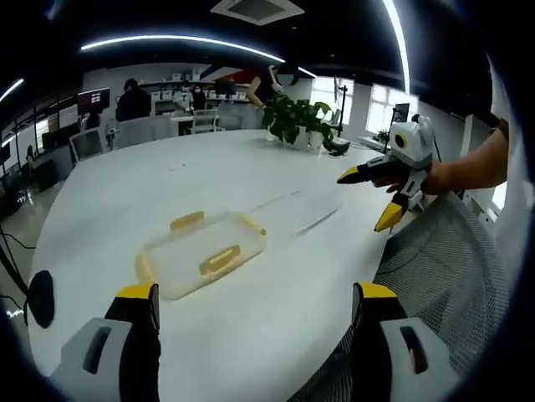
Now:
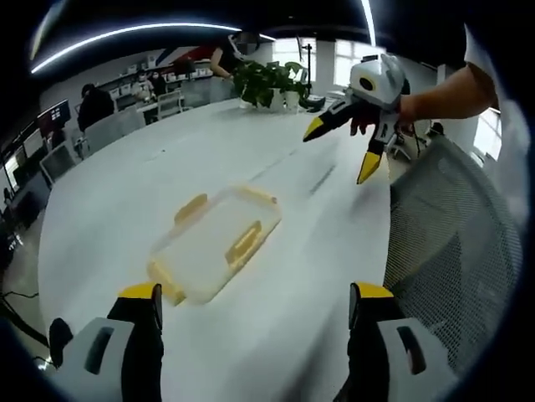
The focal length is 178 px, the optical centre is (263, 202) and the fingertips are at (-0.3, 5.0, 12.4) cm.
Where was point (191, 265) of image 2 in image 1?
[171, 267]
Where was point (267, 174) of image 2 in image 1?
[266, 207]
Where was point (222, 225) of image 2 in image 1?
[209, 242]
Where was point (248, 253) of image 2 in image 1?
[222, 271]
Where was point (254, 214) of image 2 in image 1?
[237, 239]
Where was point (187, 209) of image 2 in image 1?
[183, 221]
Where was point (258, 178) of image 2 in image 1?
[259, 209]
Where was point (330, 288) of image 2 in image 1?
[297, 320]
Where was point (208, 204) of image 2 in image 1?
[204, 222]
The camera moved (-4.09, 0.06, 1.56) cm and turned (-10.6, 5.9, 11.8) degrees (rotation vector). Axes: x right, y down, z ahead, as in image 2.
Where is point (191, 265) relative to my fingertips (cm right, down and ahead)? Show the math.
Same point in image 1: (171, 267)
Lens distortion: too large to triangulate
Estimated depth ≈ 18.5 cm
Right of the camera ≈ -8.5 cm
Down from the camera ≈ 7.3 cm
Offset = (right, down, depth) - fingertips = (-8.5, 7.3, 18.5) - (-0.3, 5.0, 12.4) = (-8.2, 2.3, 6.1) cm
Between the fingers? no
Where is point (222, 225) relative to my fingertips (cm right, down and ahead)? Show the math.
Same point in image 1: (209, 242)
Lens distortion: small
Without the rotation = (209, 242) rotated by (10.6, -5.9, -11.8) degrees = (196, 221)
Shift in x = 196 - 222 = -26 px
Pixels from centre = 196 - 263 = -67 px
Depth = (focal length × move right - pixels from centre × move ahead) / shift = (178 × (-4.09) - (-67) × 1.56) / (-26) = (-728.02 - (-104.52)) / (-26) = -623.5 / (-26) = 24.0 cm
Right of the camera ≈ -5.7 cm
Down from the camera ≈ 3.2 cm
Offset = (right, down, depth) - fingertips = (-5.7, 3.2, 24.0) - (-0.3, 5.0, 12.4) = (-5.4, -1.8, 11.6) cm
Between the fingers? no
